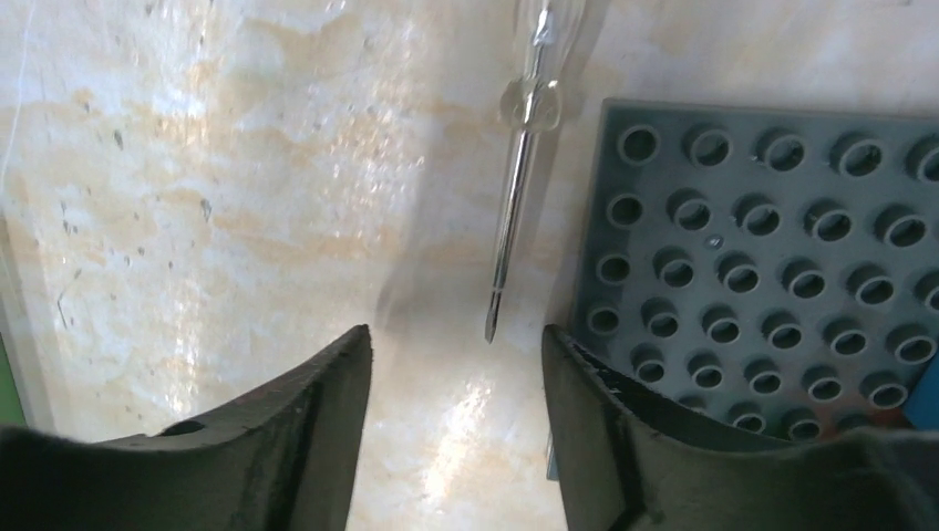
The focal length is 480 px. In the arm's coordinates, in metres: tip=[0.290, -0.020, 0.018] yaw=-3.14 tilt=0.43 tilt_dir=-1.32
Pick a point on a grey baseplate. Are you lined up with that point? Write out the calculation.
Grey baseplate: pixel (757, 301)
Where the gripper would land: (459, 325)
Error right in the picture ≈ 0.083 m
Error up in the picture ≈ 0.019 m
Picture right, in the arm's axes = (cos(yaw), sin(yaw)) = (cos(-3.14), sin(-3.14)) = (-1.000, -0.002)
Picture up, in the arm's axes = (-sin(yaw), cos(yaw)) = (0.002, -1.000)
Move = error right * picture right + error up * picture up = 0.083 * (-1.000, -0.002) + 0.019 * (0.002, -1.000) = (-0.083, -0.019) m
New position = tip + move = (0.290, -0.020) + (-0.083, -0.019) = (0.207, -0.039) m
Length of the move = sqrt((-0.083)^2 + (-0.019)^2) = 0.085 m
Lined up (within 0.02 m)? 0.085 >= 0.02, so no
